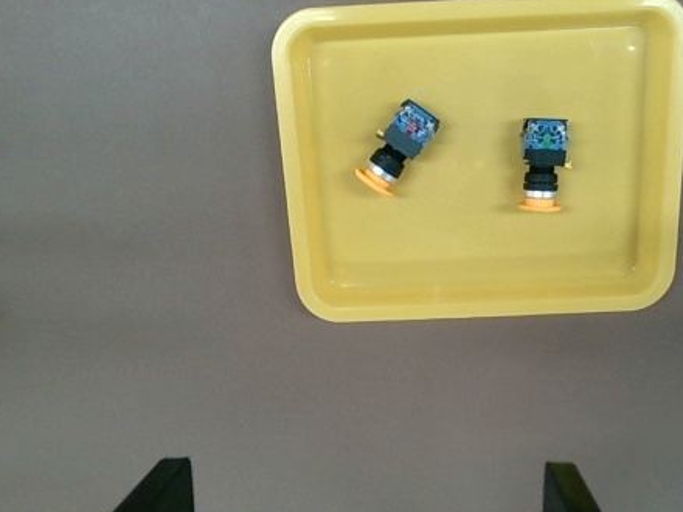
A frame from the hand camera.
> Check whether the yellow tray near [440, 249] measures more than 0.16 meters from side to side.
a. No
b. Yes
b. Yes
